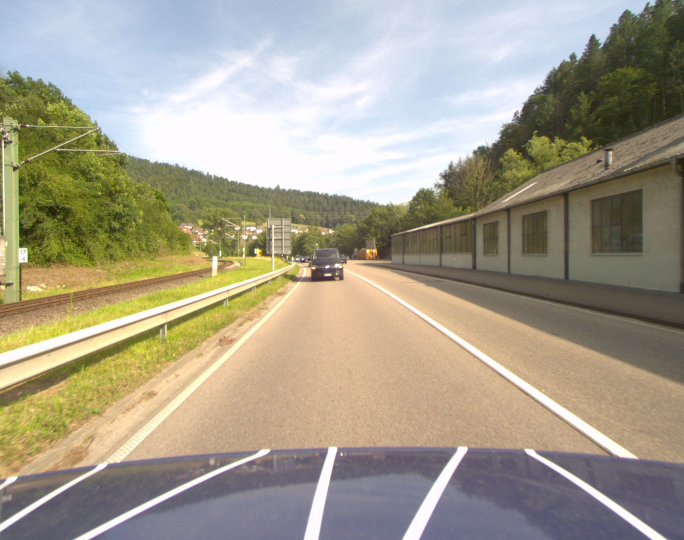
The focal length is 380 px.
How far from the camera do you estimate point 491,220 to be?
24037 millimetres

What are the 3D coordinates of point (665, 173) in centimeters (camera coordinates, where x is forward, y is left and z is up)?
(1107, -922, 277)

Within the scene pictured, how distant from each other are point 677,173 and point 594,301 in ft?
13.0

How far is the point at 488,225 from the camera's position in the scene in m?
24.5

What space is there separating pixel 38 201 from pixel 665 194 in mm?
31379

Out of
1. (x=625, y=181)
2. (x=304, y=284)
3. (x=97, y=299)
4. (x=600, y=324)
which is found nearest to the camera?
(x=600, y=324)

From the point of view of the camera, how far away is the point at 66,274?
2662 centimetres

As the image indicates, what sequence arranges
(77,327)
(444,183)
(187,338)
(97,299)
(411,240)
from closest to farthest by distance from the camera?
(187,338), (77,327), (97,299), (411,240), (444,183)

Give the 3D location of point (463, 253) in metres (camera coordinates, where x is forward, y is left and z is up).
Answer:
(29.15, -9.13, 1.29)

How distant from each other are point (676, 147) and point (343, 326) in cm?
1187

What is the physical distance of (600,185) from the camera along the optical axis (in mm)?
13327

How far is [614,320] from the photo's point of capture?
27.7 feet

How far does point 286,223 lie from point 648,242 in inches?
1086

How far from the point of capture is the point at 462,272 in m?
25.2

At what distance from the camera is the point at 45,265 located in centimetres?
2658

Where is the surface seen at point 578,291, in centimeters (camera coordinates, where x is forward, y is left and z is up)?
(1309, -793, -70)

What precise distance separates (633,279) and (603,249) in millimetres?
2020

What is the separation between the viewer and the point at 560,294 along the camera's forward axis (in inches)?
488

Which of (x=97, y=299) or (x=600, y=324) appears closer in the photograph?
(x=600, y=324)

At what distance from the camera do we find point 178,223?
257 ft

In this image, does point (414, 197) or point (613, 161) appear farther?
point (414, 197)

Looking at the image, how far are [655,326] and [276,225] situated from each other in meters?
30.4

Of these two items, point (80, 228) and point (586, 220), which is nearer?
point (586, 220)
